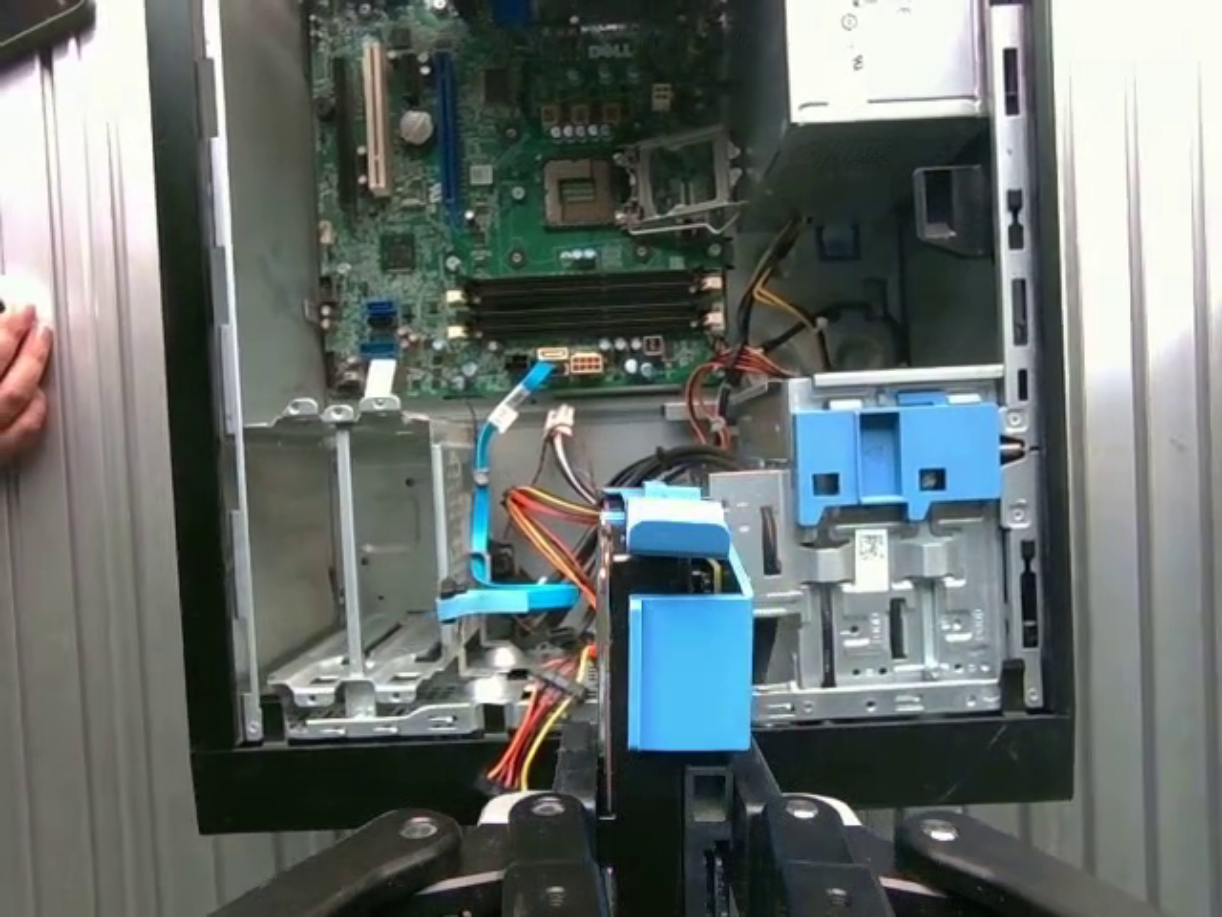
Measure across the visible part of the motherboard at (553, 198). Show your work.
Real size ≈ 24.5 cm
Edge pixels: (319, 198), (730, 198)
Apparent size = 730 - 319 = 411 px
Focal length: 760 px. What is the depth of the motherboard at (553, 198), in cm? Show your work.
Distance from the camera = focal length · real size / apparent size = 760 · 24.5 / 411 = 45.3 cm
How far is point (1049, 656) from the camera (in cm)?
30.0
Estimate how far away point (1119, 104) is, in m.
0.46
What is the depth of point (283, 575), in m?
0.39
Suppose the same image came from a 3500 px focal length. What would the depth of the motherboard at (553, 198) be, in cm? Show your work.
Distance from the camera = focal length · real size / apparent size = 3500 · 24.5 / 411 = 208.6 cm
